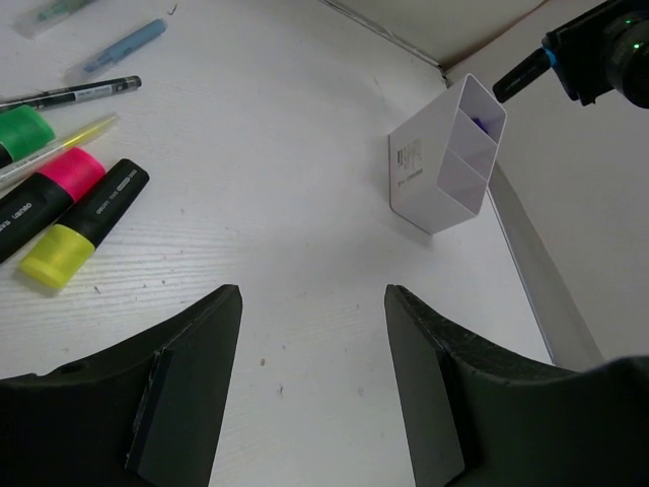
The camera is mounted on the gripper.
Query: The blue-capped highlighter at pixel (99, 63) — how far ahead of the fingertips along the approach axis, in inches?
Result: approximately 8.8 inches
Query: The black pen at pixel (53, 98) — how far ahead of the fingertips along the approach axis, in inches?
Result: approximately 6.7 inches
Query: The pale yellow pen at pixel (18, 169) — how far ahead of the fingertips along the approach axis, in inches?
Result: approximately 4.3 inches
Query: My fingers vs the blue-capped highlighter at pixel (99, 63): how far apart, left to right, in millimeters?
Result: left 171 millimeters
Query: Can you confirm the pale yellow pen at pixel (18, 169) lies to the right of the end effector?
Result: no
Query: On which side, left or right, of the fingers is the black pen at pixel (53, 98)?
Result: left
